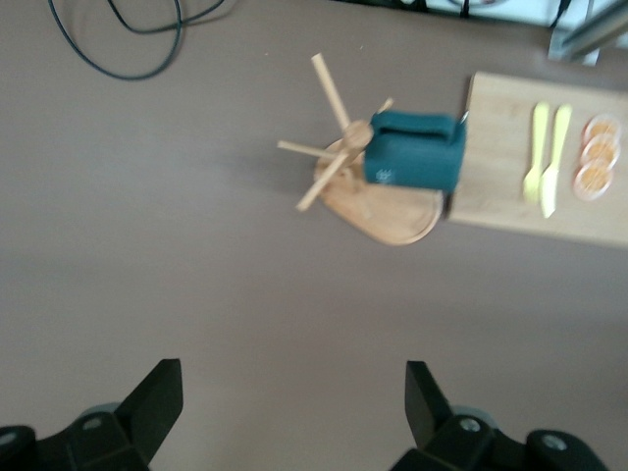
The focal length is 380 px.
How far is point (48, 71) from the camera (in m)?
0.616
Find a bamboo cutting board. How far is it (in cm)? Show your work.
Position in the image: (496, 164)
Endpoints: (538, 234), (559, 84)
Size in the image = √((559 − 538)² + (234 − 84)²) = 151 px
True size ≈ 24.3 cm
Depth = focal length × true size / size in the image = 380 × 24.3 / 151 = 61.2 cm
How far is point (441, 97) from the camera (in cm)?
62.3
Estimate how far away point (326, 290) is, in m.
0.647
